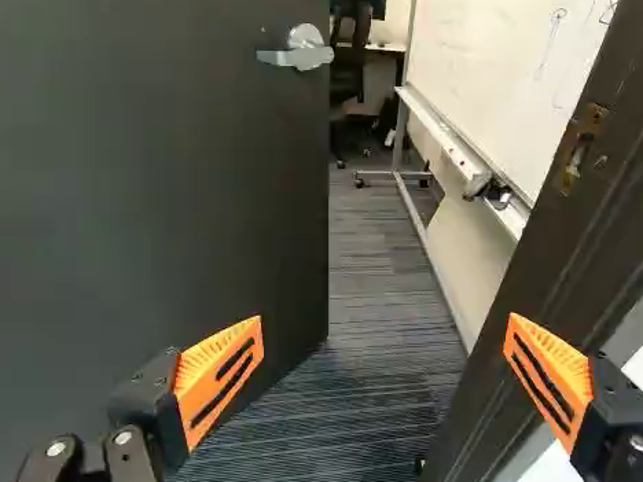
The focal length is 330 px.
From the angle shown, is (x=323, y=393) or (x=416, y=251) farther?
(x=416, y=251)

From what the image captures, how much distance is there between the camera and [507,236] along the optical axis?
1002mm

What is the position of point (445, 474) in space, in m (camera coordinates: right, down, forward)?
(0.203, 0.386, 0.501)

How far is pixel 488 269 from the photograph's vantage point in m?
1.12

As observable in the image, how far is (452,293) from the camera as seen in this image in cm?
134.7

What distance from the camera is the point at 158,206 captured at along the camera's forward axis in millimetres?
627

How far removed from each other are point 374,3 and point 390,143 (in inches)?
40.38

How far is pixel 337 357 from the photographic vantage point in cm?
121.9

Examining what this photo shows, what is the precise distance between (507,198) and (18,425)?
1.12 metres

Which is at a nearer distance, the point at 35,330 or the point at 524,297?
the point at 524,297

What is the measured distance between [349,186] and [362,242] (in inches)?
25.96

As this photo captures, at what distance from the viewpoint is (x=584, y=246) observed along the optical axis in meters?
0.22

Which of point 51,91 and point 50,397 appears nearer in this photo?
point 51,91

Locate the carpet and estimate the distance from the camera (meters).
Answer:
(371, 414), 1.048 meters

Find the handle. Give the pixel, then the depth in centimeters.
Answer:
[309, 52], 63.7 centimeters

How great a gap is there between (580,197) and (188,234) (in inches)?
25.64

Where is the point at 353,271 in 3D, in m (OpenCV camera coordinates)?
(0.160, 0.151, 1.608)

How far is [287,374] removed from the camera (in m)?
1.18

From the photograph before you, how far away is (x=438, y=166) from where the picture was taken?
2033 millimetres
